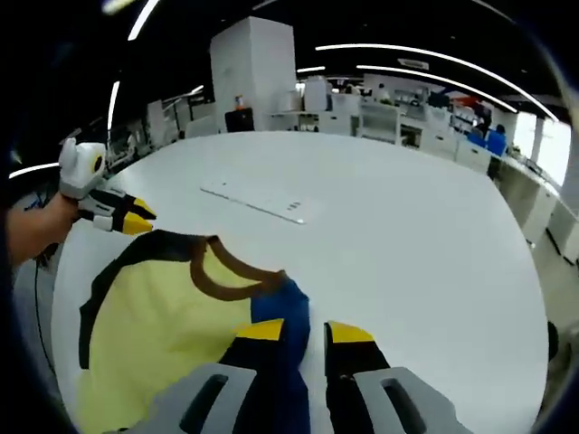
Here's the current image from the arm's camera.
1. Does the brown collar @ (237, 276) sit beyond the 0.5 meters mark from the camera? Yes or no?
No
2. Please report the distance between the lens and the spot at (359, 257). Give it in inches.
Approx. 8.6 inches
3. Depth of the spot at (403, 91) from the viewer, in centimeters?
Approx. 378.5 centimeters
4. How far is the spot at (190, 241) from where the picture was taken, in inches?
Approx. 9.9 inches
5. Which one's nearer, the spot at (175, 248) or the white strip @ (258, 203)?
The spot at (175, 248)
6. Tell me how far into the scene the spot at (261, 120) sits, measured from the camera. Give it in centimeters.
Approx. 245.4 centimeters
